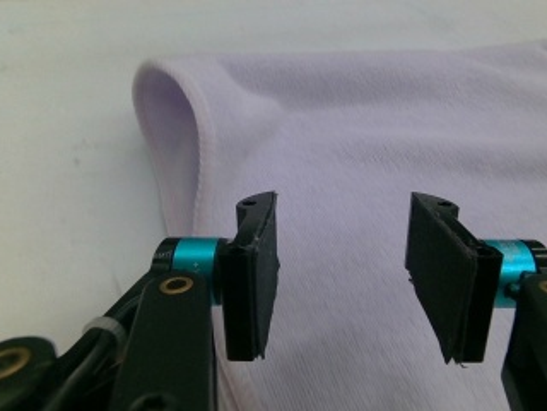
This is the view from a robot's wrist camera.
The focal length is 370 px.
the surface at (168, 29) distance from lens (inches): 9.2
camera-nearest of the towel located at (423, 129) and the surface at (50, 170): surface at (50, 170)
the surface at (106, 208) z-depth (inches): 6.0
camera proximity the surface at (349, 132) vs the surface at (443, 28): surface at (349, 132)
depth of the surface at (476, 77) (inches): 8.7
measured depth of the surface at (29, 71) (inches): 7.7
